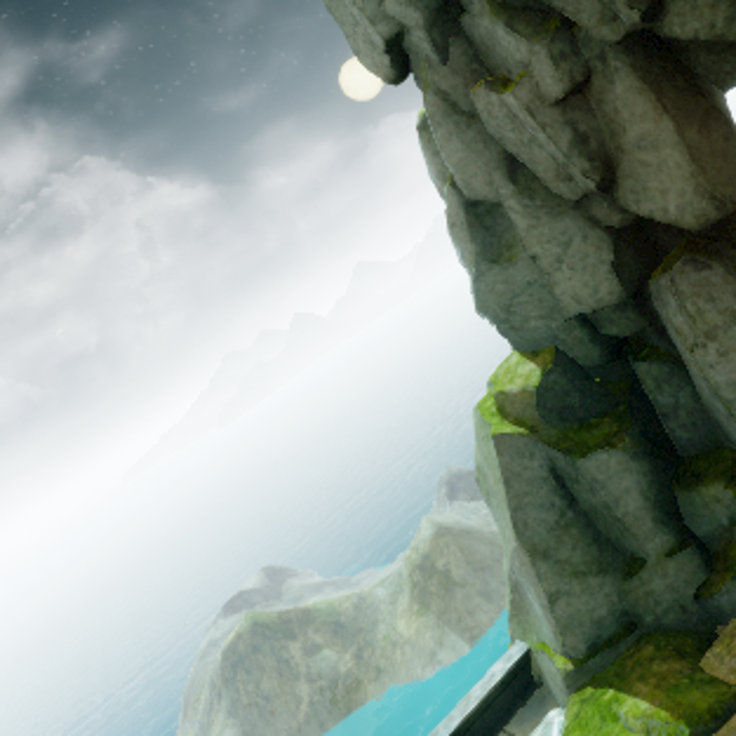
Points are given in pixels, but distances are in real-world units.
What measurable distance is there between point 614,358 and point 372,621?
130ft

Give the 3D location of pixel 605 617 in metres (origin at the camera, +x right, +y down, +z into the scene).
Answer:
(5.40, 5.34, 18.07)

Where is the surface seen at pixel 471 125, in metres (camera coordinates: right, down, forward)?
(2.48, -5.75, 16.85)

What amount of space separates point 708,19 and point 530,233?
6348 mm

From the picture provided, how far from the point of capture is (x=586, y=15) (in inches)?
510

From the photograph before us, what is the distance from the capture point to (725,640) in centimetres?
1619

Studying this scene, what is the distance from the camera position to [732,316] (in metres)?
15.4

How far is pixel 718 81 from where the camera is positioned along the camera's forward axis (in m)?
13.4

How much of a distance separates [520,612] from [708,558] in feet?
17.0

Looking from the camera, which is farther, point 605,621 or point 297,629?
point 297,629

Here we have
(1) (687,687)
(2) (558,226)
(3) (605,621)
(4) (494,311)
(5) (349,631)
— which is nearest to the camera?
(1) (687,687)

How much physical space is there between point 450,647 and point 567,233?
3786 centimetres

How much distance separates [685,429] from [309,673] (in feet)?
136

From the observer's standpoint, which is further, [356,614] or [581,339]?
[356,614]

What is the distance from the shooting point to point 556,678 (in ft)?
61.6

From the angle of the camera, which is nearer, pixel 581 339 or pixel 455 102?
pixel 455 102

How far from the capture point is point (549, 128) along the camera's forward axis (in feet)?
48.6

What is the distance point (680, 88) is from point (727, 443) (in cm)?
806

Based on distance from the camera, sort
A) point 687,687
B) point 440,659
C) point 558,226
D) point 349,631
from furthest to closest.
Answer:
point 349,631, point 440,659, point 558,226, point 687,687

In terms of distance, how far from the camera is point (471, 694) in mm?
20165

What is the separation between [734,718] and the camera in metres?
14.4

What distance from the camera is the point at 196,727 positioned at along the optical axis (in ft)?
199

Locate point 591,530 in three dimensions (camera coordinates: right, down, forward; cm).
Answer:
(527, 356, 1839)
